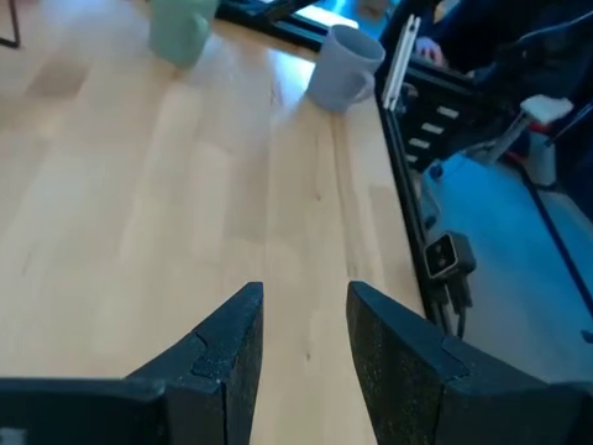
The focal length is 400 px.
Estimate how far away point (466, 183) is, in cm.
214.2
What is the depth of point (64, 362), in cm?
30.0
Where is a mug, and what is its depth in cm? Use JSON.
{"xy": [341, 85], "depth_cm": 57.4}
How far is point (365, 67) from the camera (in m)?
0.543
